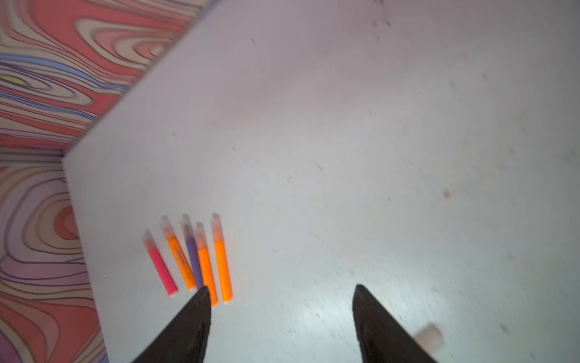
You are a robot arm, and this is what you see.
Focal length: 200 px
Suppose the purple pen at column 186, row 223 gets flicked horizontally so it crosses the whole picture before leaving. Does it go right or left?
Right
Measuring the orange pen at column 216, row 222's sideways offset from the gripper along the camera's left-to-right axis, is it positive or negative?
Negative
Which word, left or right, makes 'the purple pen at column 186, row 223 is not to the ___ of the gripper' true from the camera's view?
Right
